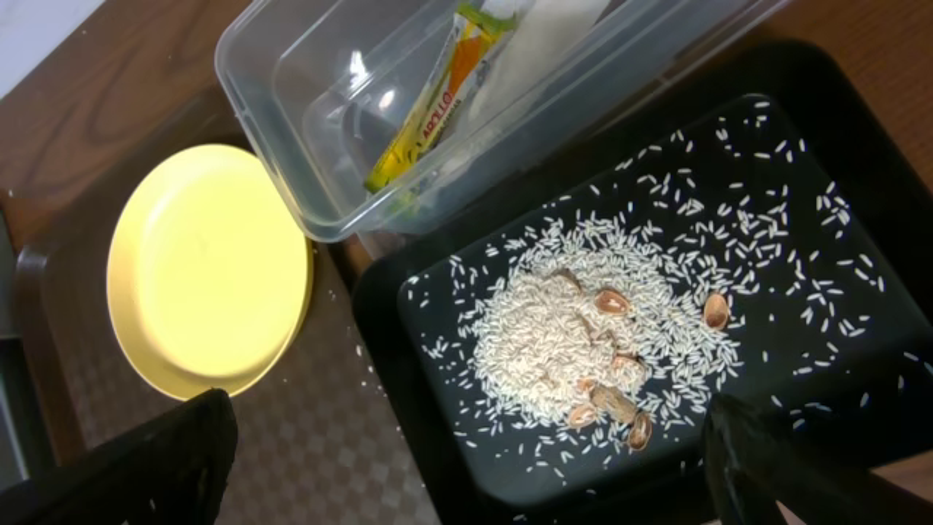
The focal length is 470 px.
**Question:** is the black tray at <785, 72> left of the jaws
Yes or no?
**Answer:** no

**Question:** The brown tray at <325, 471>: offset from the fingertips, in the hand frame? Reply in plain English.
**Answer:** The TCP reaches the brown tray at <325, 471> after a tool-frame translation of 0.093 m to the left, 0.190 m down and 0.157 m forward.

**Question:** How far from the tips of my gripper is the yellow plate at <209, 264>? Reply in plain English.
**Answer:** Distance from the claw tips to the yellow plate is estimated at 0.326 m.

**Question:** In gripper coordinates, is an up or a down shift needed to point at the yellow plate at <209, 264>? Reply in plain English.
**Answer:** To aim directly at the yellow plate at <209, 264>, the end effector must shift, in its own frame, down.

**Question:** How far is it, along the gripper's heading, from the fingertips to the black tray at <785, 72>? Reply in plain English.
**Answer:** The remaining forward travel before the fingers are even with the black tray at <785, 72> is 0.189 m.

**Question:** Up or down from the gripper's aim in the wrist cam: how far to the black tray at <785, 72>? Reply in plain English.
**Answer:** Measured in the wrist cam image, the black tray at <785, 72>'s vertical distance from the end effector's aim line is 0.059 m up.

